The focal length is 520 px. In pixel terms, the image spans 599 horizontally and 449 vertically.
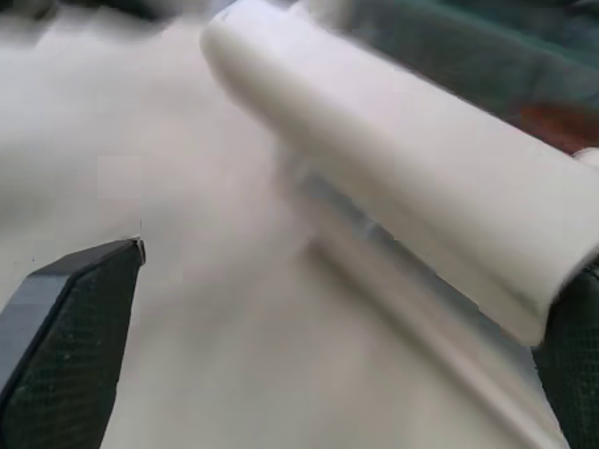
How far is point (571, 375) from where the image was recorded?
0.256ft

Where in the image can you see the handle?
[414,186]

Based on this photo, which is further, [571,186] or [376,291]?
[376,291]

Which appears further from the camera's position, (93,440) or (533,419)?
(533,419)

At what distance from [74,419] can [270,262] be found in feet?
0.782

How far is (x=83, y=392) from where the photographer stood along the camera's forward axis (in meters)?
0.073

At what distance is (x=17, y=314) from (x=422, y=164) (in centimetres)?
6.7

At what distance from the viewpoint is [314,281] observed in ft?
0.977

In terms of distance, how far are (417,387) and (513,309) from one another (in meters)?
0.171

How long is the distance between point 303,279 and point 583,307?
0.750ft

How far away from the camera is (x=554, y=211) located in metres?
0.082

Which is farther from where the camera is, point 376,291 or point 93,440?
point 376,291

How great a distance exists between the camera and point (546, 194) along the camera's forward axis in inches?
3.28

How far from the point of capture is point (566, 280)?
7.8 centimetres

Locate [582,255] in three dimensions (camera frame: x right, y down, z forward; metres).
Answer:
(0.043, 0.005, 0.078)

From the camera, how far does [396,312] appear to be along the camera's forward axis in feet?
0.928

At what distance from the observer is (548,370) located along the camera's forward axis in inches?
3.21

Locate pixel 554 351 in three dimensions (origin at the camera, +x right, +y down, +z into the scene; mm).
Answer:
(40, 20, 80)
